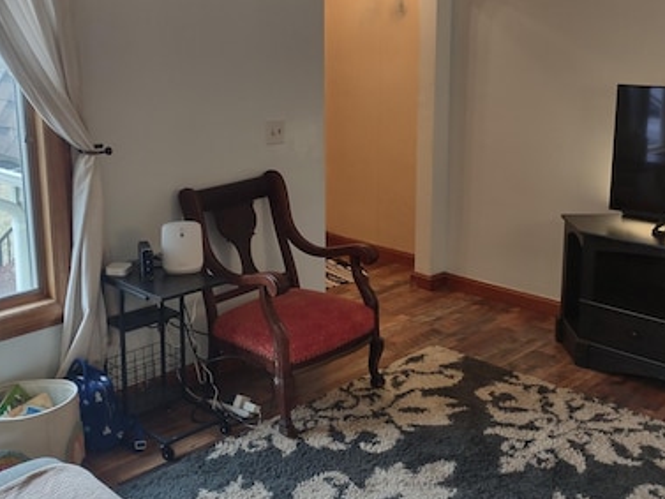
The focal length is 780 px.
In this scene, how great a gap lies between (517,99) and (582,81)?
0.41 m

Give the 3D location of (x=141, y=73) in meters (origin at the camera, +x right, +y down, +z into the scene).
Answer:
(-0.80, -0.74, 3.24)

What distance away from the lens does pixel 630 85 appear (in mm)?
3833

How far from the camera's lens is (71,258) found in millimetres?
3137

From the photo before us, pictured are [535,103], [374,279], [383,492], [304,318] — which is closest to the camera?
[383,492]

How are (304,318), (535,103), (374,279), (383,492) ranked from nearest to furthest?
(383,492)
(304,318)
(535,103)
(374,279)

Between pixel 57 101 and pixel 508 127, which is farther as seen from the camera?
pixel 508 127

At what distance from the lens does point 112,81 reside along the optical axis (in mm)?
3155

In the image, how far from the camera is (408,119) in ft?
17.1

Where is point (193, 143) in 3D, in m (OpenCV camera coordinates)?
(-0.63, -0.48, 3.50)

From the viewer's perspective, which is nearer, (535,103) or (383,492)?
(383,492)

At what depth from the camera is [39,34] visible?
111 inches

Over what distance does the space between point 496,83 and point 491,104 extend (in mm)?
130

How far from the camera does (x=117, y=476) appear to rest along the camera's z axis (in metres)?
2.97

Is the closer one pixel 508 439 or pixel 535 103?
pixel 508 439

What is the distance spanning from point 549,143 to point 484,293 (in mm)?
1047

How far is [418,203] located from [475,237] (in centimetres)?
41

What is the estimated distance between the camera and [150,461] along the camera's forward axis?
10.1 ft

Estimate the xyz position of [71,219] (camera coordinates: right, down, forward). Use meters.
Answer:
(-1.04, -0.12, 3.12)

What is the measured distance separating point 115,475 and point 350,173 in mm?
3253

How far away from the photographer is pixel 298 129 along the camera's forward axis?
3.96 m

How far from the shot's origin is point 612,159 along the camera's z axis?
389cm

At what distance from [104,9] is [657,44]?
267 cm
